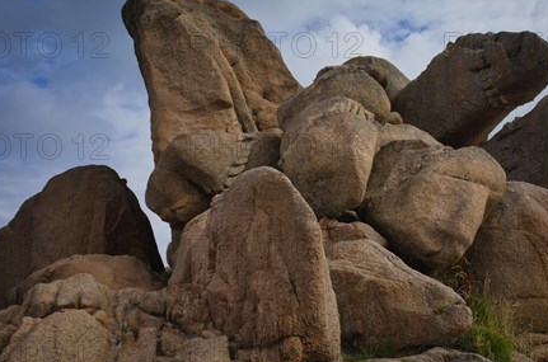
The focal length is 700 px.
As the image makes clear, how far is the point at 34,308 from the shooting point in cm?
909

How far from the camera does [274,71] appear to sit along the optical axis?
2038 centimetres

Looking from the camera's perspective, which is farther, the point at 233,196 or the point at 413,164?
the point at 413,164

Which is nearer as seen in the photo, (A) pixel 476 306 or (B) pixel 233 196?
(B) pixel 233 196

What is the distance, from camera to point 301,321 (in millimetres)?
7609

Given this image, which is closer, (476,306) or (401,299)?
(401,299)

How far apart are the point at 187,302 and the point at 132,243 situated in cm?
845

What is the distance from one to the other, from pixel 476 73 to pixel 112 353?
39.5ft

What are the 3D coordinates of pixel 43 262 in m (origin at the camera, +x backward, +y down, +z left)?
(-16.86, 1.92, 5.41)

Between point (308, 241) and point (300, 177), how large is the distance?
15.5 feet

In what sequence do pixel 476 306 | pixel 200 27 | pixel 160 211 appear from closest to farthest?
pixel 476 306, pixel 160 211, pixel 200 27

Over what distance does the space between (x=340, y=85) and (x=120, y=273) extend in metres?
6.18

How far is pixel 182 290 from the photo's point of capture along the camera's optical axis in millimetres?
9346

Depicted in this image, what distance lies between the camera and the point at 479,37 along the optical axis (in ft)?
57.2

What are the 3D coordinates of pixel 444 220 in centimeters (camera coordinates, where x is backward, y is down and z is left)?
(-1207, 69, -297)

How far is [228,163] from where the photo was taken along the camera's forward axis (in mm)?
14208

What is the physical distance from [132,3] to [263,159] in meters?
7.14

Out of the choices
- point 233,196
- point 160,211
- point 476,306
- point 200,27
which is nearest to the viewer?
point 233,196

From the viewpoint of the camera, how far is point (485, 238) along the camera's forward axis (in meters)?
13.3

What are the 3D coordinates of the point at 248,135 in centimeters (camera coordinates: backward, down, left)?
(-1490, -97, 54)

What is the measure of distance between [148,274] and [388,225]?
5.03 metres

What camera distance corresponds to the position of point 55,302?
916 centimetres

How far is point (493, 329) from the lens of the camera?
10796 millimetres
